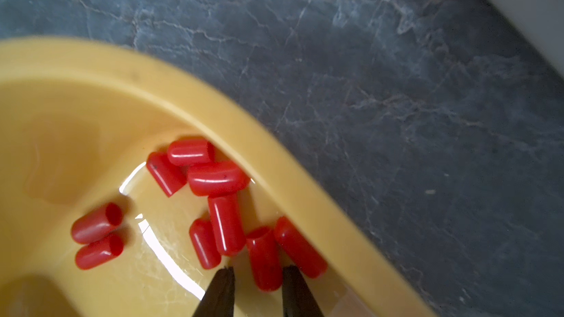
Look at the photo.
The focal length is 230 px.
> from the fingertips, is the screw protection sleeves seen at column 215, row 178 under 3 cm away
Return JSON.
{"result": false}
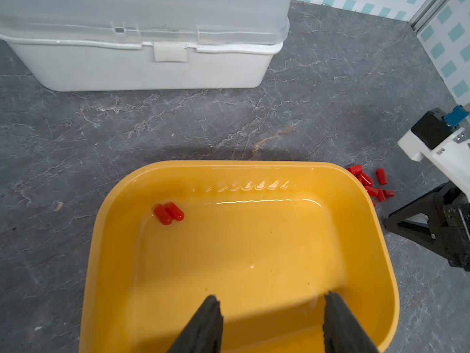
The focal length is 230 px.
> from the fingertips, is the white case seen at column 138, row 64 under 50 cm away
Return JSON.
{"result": true}
